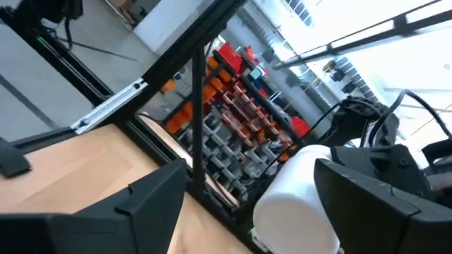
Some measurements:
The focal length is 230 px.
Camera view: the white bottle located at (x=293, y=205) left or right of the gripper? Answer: Right
